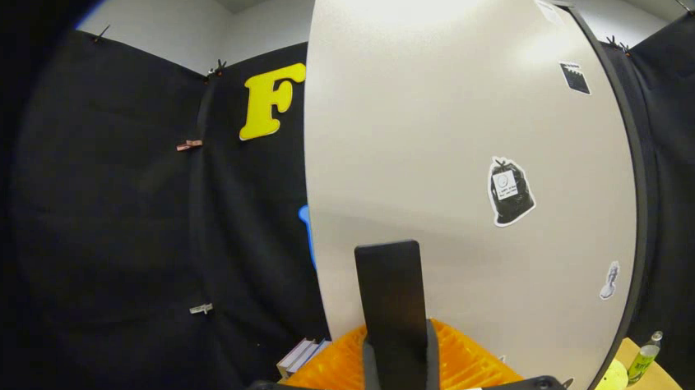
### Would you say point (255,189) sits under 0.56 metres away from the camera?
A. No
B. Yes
A.

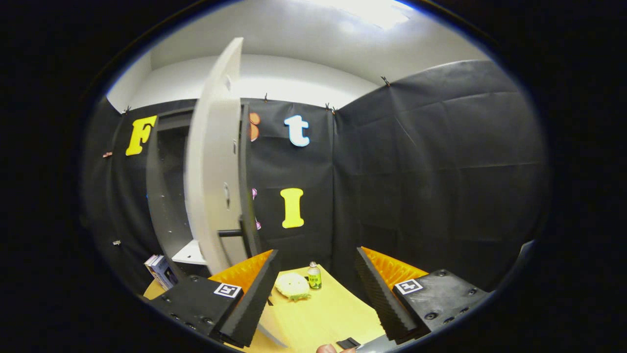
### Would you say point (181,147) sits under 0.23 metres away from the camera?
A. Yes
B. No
B.

